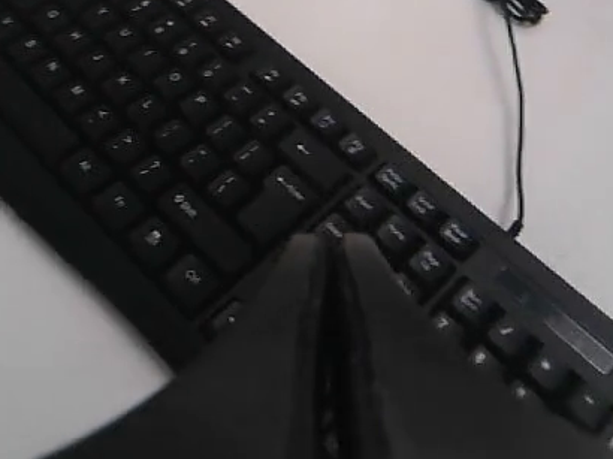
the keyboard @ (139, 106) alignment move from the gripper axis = left 8.1 cm, down 4.0 cm
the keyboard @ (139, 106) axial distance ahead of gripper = 22.3 cm
